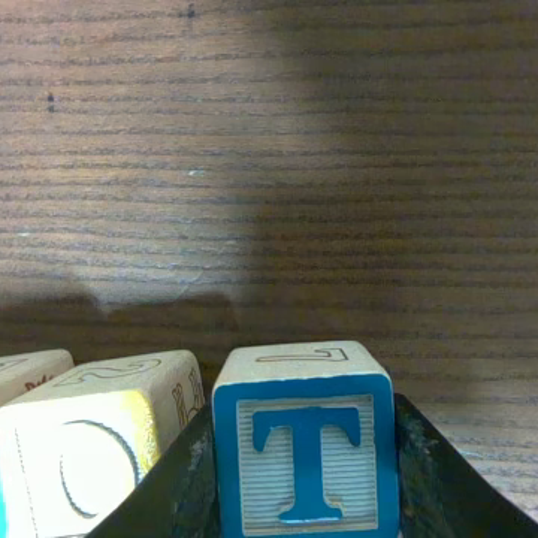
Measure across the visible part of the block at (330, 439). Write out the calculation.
True size ≈ 2.9 cm
Opposite edges: (217, 445), (394, 437)
Size in the image = sqrt((394 - 217)^2 + (445 - 437)^2) = 177 px
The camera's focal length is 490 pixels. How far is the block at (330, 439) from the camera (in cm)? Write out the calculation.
Depth = focal length * true size / size in the image = 490 * 2.9 / 177 = 8.0 cm
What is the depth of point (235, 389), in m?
0.080
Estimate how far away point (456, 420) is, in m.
0.110
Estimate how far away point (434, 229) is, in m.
0.107
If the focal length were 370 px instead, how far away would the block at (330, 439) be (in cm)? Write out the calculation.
Depth = focal length * true size / size in the image = 370 * 2.9 / 177 = 6.1 cm
